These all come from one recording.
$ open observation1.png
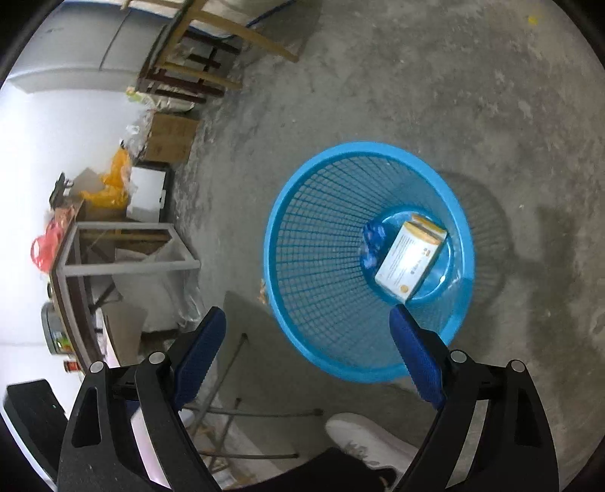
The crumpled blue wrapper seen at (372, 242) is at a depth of 15.6 in.
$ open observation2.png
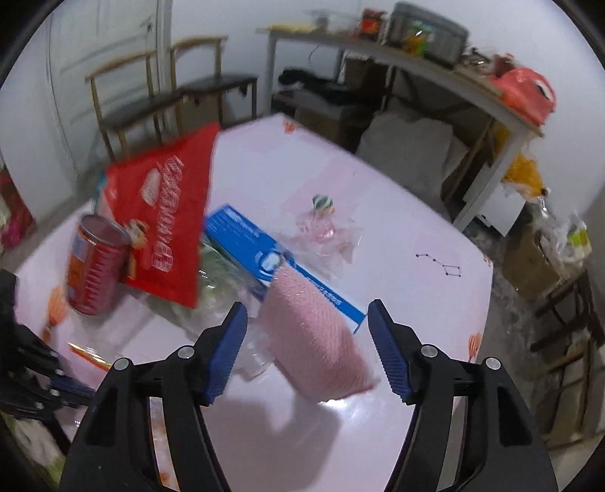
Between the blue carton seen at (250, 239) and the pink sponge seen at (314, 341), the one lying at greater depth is the blue carton.
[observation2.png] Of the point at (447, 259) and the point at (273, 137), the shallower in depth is the point at (447, 259).
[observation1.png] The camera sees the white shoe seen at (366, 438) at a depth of 14.8 in.
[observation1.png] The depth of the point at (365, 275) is 16.0 in.
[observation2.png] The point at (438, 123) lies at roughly 37.5 in from the camera.
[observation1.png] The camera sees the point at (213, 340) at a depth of 3.7 in.
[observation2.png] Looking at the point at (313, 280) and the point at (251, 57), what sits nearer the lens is the point at (313, 280).
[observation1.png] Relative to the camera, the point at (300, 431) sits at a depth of 23.0 in.
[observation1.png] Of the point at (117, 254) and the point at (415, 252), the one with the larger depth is the point at (117, 254).
